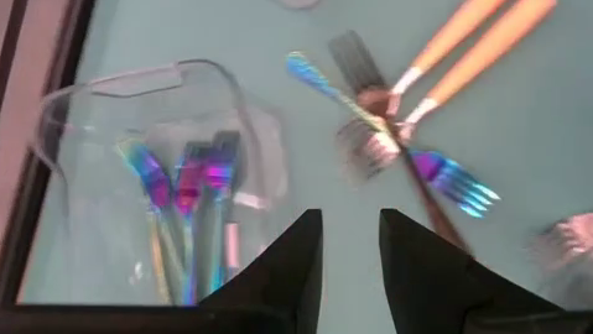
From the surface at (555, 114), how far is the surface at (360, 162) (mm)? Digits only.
148
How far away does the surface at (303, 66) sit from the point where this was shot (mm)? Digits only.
342
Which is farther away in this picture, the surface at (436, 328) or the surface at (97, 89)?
surface at (97, 89)
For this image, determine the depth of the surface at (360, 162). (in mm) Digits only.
328
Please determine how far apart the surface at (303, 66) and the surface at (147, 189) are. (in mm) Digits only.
183
